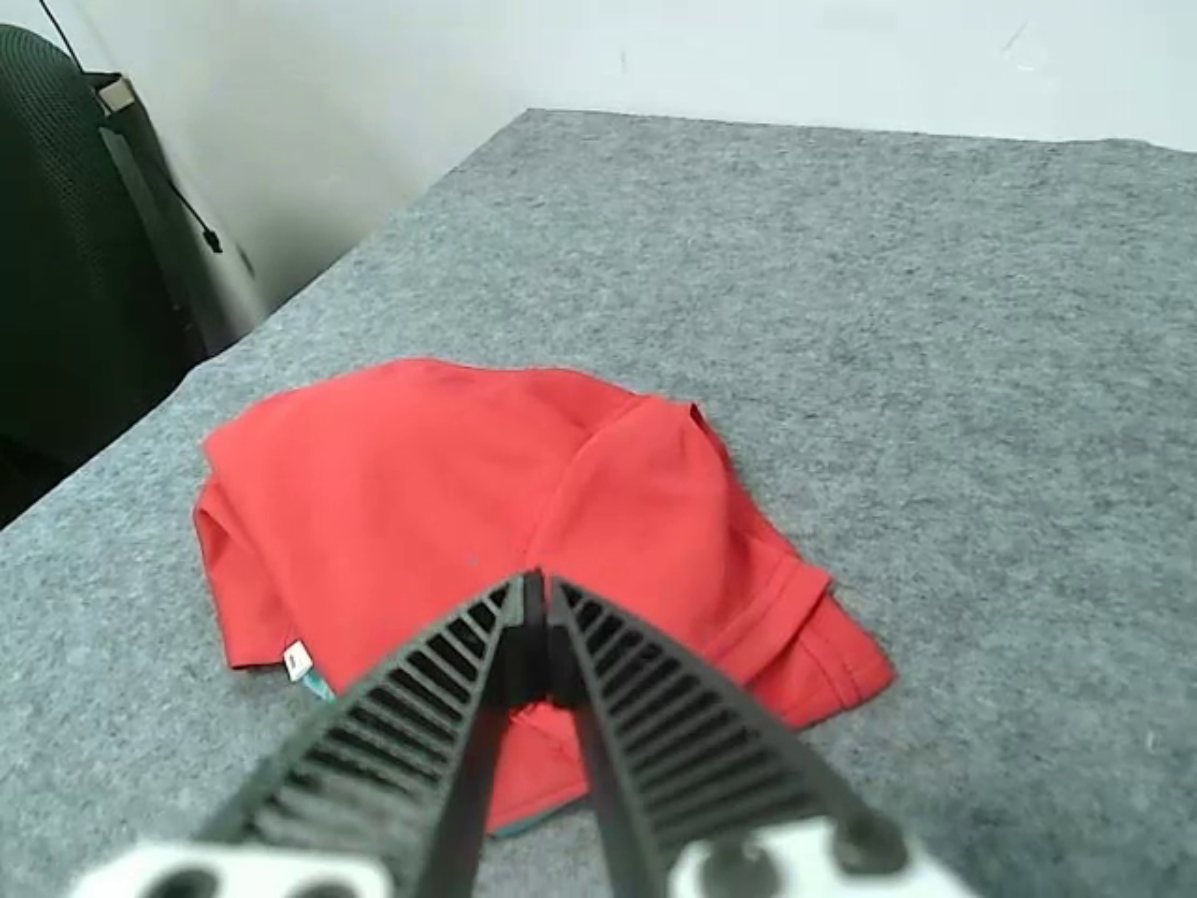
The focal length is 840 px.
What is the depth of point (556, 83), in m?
0.587
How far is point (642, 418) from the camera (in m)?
0.292
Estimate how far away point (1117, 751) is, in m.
0.226
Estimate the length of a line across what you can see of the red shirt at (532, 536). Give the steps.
Physical span ≈ 23.0 cm
Opposite edges: (199, 512), (800, 556)
Apparent span = √((800 - 199)² + (556 - 512)²) = 603 px
